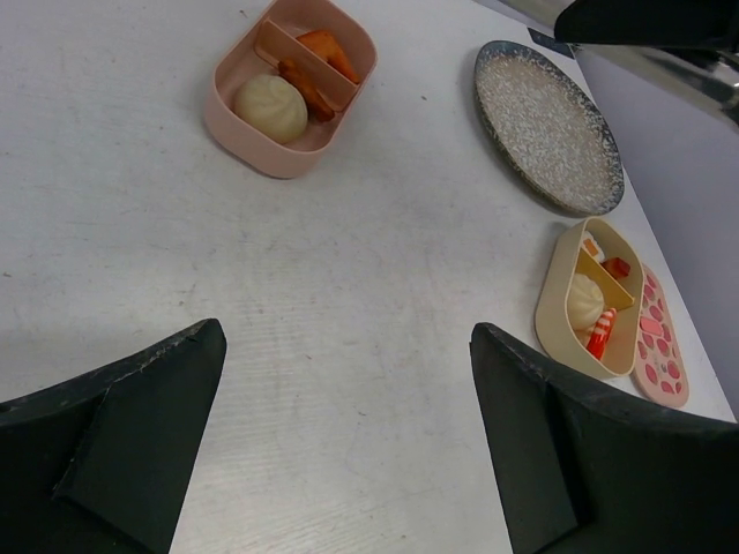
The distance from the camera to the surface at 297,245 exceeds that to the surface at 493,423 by 23.2 cm.
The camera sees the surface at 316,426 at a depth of 31.1 cm.
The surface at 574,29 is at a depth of 22.4 cm.
